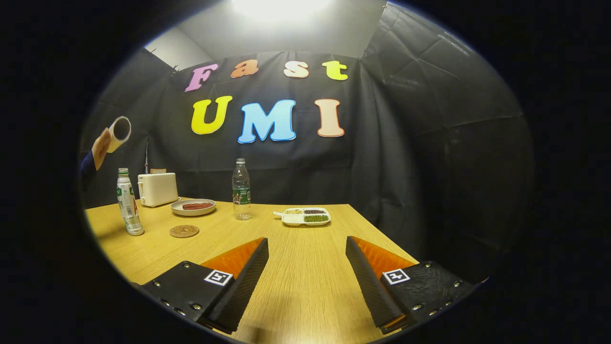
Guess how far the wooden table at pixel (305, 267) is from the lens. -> 23.2 centimetres
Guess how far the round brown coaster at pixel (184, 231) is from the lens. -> 30.8 centimetres
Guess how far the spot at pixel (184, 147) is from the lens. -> 78.2 centimetres
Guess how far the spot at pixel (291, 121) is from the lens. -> 85.3 centimetres
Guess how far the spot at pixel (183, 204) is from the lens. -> 52.4 centimetres
